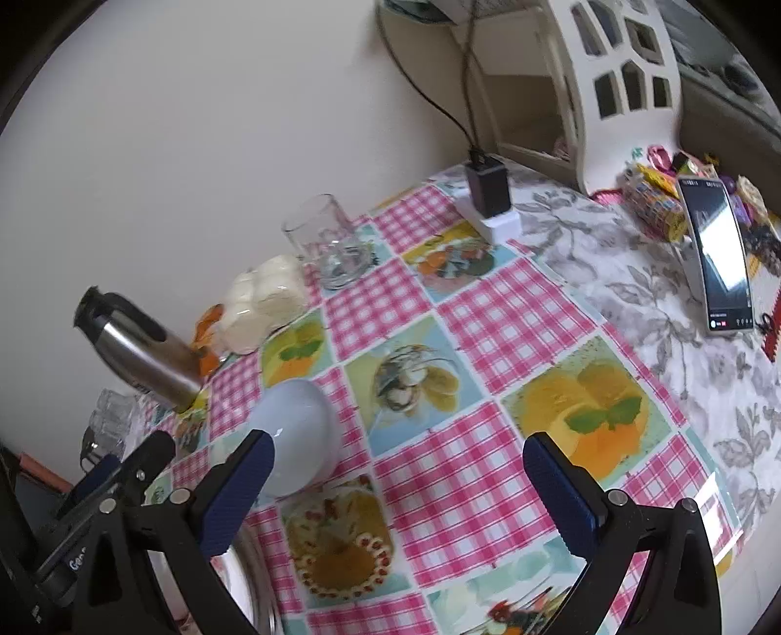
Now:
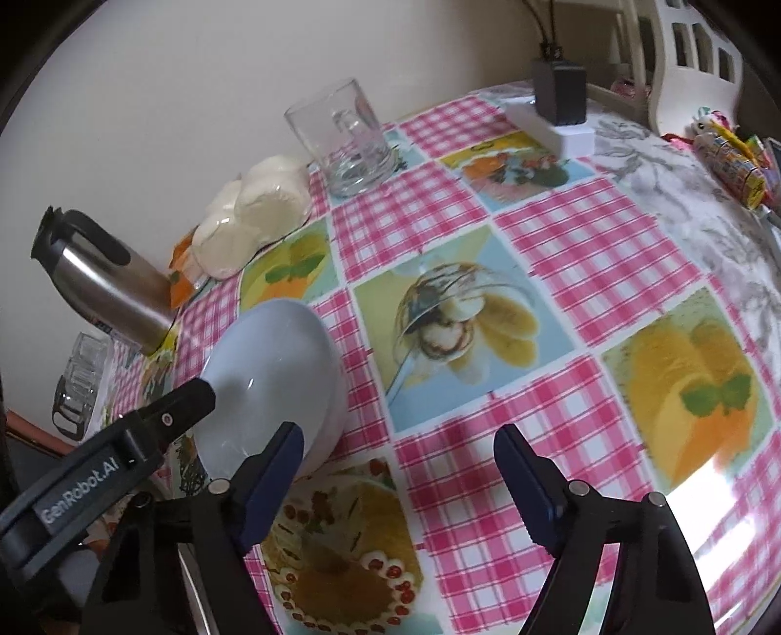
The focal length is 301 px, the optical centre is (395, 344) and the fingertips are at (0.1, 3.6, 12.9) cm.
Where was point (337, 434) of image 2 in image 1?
[335, 461]
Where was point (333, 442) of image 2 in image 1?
[332, 467]
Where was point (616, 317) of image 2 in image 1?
[515, 372]
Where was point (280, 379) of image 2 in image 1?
[298, 429]
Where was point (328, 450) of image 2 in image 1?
[330, 472]
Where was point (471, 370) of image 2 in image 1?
[417, 416]
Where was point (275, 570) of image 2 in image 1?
[298, 558]
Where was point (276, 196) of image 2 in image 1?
[282, 294]
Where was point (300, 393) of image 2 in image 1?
[311, 439]
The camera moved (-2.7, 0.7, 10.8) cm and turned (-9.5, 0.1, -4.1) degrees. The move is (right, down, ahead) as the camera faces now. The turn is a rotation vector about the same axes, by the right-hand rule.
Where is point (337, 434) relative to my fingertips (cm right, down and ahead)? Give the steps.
Same point in image 1: (335, 461)
Lens distortion: too large to triangulate
Estimated depth ≈ 13.7 cm
Right of the camera ≈ -2.8 cm
Down from the camera ≈ 4.3 cm
Offset = (right, down, depth) - fingertips = (-2.8, 4.3, 13.7) - (0.1, 3.6, 12.9) = (-2.9, 0.7, 0.8) cm
Between the fingers? maybe
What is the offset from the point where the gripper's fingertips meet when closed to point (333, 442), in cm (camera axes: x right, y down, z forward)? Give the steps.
Same point in image 1: (332, 467)
Lens distortion: too large to triangulate
Estimated depth ≈ 13.6 cm
Right of the camera ≈ -3.0 cm
Down from the camera ≈ 4.7 cm
Offset = (right, down, depth) - fingertips = (-3.0, 4.7, 13.6) - (0.1, 3.6, 12.9) = (-3.1, 1.1, 0.7) cm
Between the fingers? maybe
